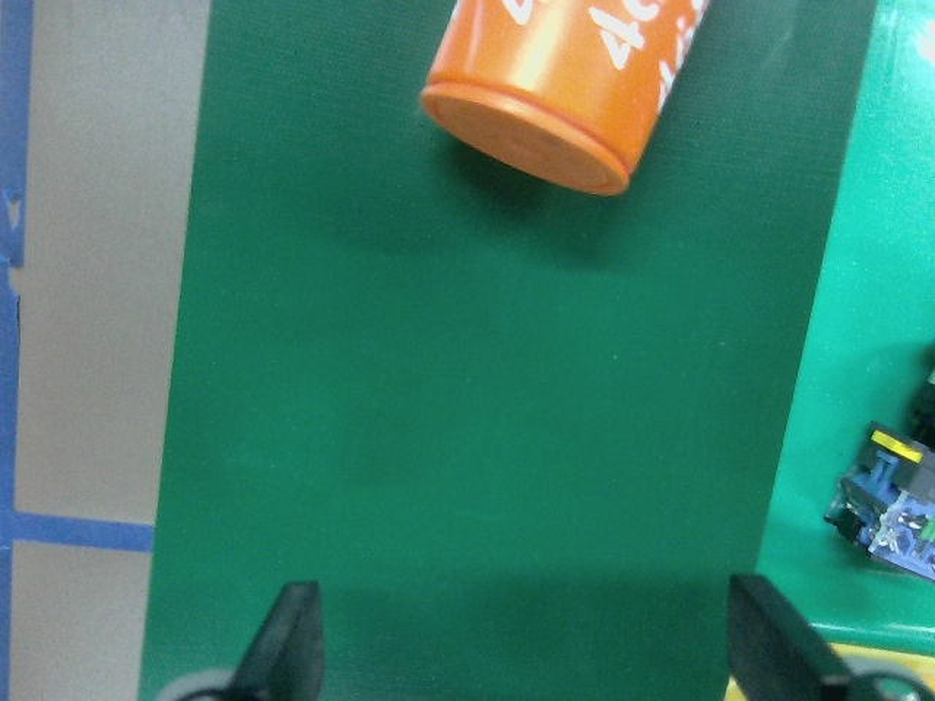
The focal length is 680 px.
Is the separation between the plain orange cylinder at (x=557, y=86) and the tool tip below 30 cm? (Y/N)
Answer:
Y
